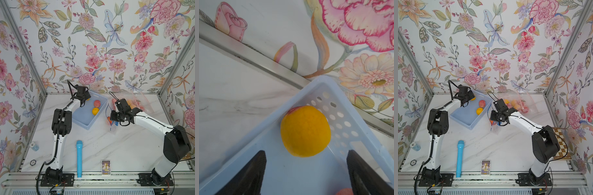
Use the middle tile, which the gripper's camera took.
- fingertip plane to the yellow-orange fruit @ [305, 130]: 1.1 inches
